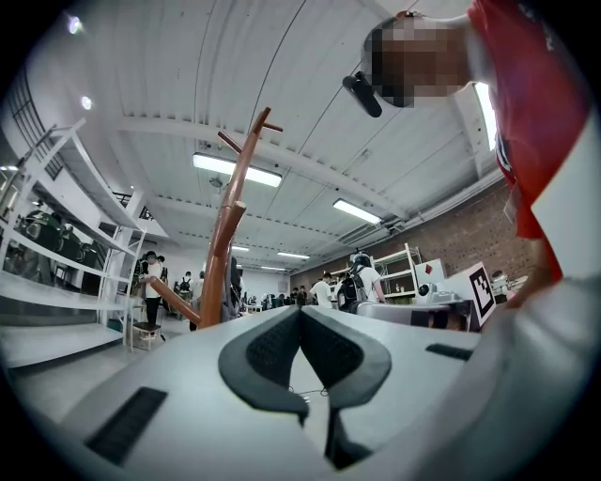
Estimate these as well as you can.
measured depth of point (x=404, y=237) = 320 centimetres
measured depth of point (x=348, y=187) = 218 centimetres
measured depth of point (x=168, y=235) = 376 centimetres
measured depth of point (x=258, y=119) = 35 centimetres
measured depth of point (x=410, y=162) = 178 centimetres
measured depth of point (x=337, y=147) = 169 centimetres
